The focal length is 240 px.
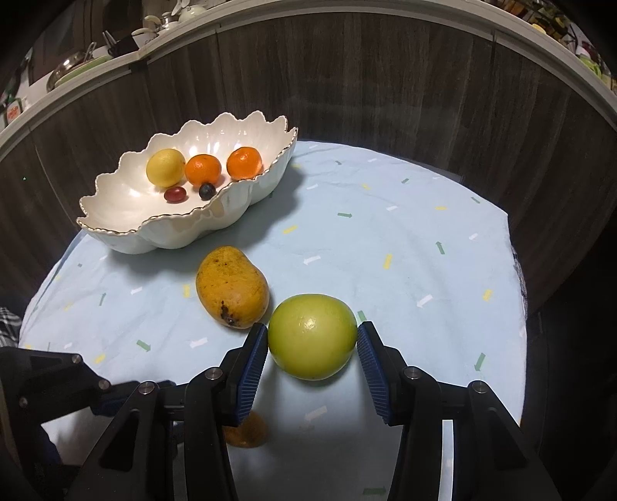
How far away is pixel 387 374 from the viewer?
0.251 ft

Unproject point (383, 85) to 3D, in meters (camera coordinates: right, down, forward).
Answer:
(0.134, -0.336, 0.335)

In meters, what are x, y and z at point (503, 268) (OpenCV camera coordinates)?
(0.185, 0.002, 0.175)

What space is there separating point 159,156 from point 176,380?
273mm

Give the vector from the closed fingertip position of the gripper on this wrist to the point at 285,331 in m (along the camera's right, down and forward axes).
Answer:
(-0.013, -0.006, -0.021)

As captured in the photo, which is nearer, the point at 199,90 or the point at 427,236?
the point at 427,236

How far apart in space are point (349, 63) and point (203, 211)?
0.409 metres

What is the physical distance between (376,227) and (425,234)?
0.050 meters

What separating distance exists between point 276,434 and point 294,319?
7.5 cm

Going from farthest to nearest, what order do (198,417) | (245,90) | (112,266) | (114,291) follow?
1. (245,90)
2. (112,266)
3. (114,291)
4. (198,417)

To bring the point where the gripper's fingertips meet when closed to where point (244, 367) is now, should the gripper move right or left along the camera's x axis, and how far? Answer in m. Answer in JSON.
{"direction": "left", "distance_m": 0.027}

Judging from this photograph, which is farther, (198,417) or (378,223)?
(378,223)

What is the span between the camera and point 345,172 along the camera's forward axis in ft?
0.951

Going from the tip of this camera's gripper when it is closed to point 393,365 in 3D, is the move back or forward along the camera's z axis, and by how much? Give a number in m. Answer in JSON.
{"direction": "back", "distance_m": 0.048}

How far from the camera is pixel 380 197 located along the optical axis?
25.3 centimetres

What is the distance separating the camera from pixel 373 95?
0.360 meters

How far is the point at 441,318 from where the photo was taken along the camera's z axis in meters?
0.154

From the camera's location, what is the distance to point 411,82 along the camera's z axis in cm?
30.7

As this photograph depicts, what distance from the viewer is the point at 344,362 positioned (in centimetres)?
11.2

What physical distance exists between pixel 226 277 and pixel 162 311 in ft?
0.251

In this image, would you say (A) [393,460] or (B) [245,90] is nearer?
(A) [393,460]

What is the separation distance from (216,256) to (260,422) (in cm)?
11.9

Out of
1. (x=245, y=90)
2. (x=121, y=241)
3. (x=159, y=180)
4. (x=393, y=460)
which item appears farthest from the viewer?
(x=245, y=90)

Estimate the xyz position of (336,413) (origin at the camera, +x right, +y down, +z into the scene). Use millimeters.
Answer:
(15, 87, 120)

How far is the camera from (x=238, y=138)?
0.308 metres

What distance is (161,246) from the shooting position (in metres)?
0.175

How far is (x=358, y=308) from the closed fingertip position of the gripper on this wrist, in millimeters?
49
